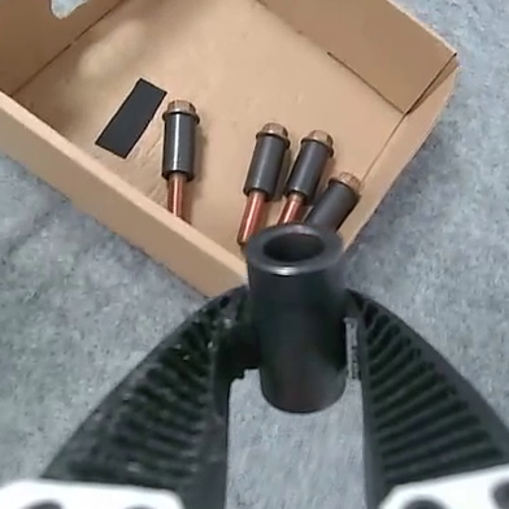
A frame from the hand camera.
1. I need the width of the flat black rectangle. In m, please.
0.019
2. The flat black rectangle or the black cylindrical sleeve: which one is farther away from the camera?
flat black rectangle
